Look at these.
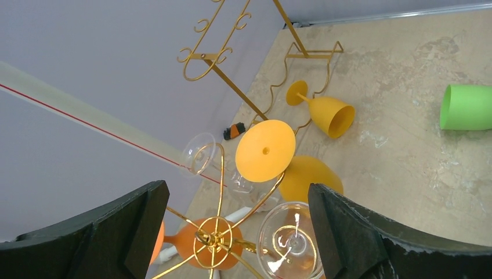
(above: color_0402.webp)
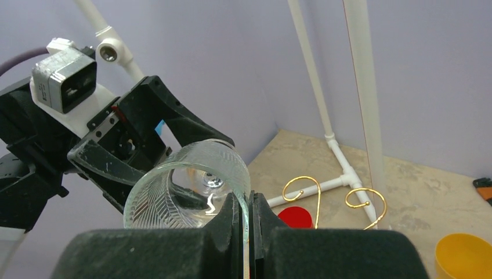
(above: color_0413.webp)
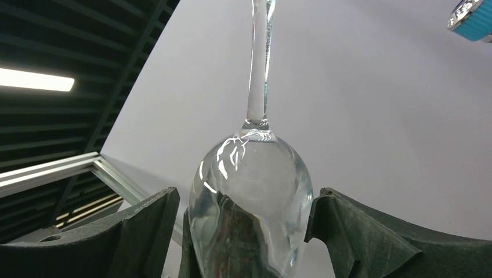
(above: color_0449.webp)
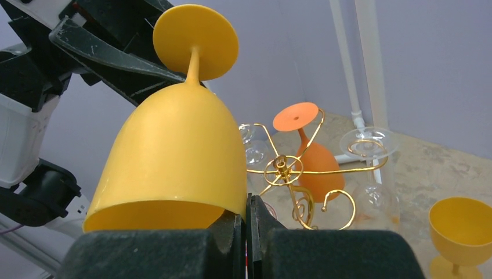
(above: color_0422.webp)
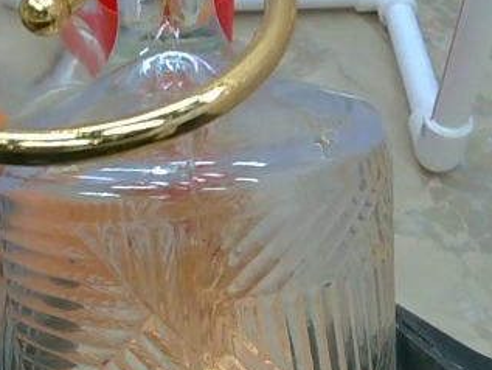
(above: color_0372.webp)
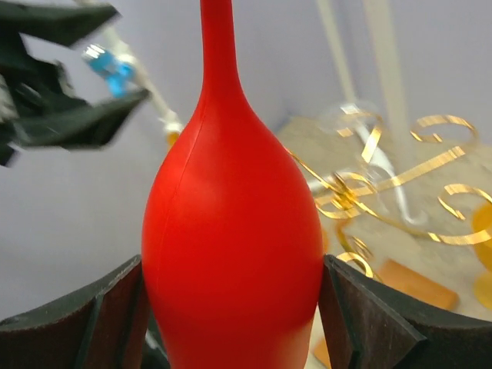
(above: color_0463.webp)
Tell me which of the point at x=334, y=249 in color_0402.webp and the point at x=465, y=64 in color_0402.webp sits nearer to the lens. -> the point at x=334, y=249 in color_0402.webp
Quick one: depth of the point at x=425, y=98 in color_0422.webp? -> ~0.637m
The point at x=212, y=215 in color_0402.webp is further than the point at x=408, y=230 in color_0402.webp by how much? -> ~0.632m
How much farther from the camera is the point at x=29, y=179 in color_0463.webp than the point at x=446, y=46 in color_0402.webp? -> 0.124m
